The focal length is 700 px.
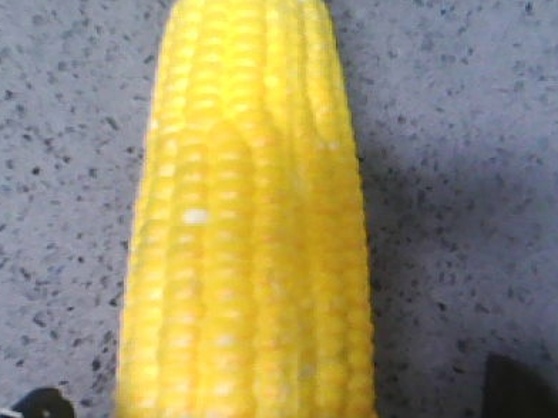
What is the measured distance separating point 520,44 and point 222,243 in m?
0.114

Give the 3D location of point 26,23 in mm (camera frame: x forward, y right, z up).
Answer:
(185, -65, 48)

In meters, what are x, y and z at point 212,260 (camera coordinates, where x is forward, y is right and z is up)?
(0.124, -0.012, -0.009)

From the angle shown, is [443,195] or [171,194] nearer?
[171,194]

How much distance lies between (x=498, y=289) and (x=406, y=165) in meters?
0.039

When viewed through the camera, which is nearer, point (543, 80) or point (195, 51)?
point (195, 51)

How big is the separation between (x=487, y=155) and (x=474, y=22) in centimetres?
3.9

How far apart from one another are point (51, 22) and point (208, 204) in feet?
0.286

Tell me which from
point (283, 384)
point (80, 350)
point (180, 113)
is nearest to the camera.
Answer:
point (283, 384)

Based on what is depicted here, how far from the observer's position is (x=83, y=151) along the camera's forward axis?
0.575 feet

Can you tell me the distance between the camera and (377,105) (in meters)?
0.186

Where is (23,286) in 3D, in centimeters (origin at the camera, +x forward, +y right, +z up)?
(16.4, -6.0, -1.8)

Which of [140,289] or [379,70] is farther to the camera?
[379,70]

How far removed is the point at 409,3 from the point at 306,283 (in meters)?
0.104

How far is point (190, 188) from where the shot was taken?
131mm

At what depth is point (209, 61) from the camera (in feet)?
0.464

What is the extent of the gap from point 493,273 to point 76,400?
4.11 inches

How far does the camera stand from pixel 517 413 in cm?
10.2

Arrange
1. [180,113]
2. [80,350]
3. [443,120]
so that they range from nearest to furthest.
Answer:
[180,113] → [80,350] → [443,120]

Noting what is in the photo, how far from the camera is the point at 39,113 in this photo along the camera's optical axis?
17.8 centimetres

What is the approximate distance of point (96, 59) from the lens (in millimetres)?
183

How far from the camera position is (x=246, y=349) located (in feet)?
0.389

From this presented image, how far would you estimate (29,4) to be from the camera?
0.186m
